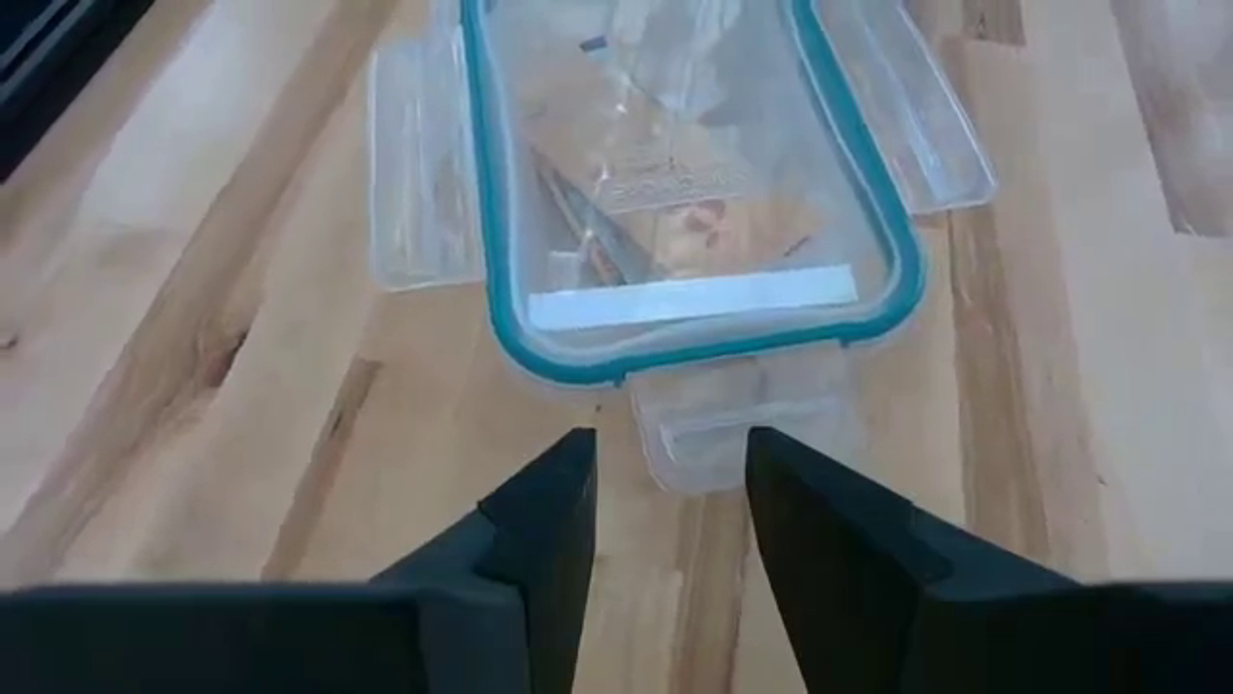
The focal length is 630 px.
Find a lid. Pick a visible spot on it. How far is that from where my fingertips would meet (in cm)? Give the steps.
Where the fingertips would meet: pixel (679, 461), depth ≈ 11.0 cm
Lid: pixel (682, 193), depth ≈ 26.1 cm
Ahead = object depth − fingertip depth = 26.1 − 11.0 = 15.1 cm
Right of the fingertips ≈ 1.6 cm
Down from the fingertips ≈ -8.5 cm
Total distance = √(ahead² + right² + down²) = √(15.1² + 1.6² + (-8.5)²) = 17.4 cm
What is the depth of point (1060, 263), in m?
0.25
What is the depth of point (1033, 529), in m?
0.20
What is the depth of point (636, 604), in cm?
19.4
